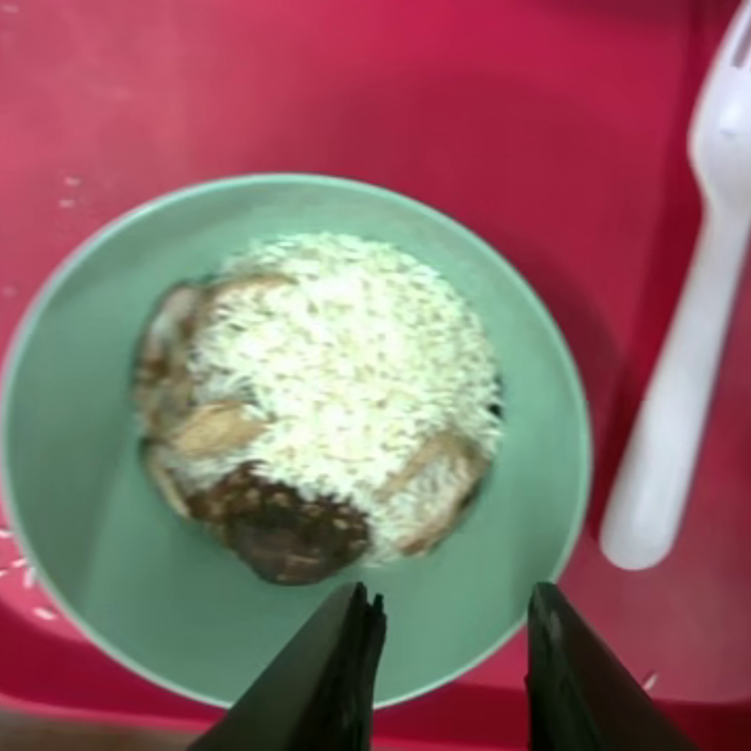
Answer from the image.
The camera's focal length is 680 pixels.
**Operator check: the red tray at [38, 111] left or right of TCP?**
The red tray at [38, 111]? left.

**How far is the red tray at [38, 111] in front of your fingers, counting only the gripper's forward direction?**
Looks like 10.0 centimeters.

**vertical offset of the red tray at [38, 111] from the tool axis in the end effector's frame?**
It's 5.9 centimeters up.

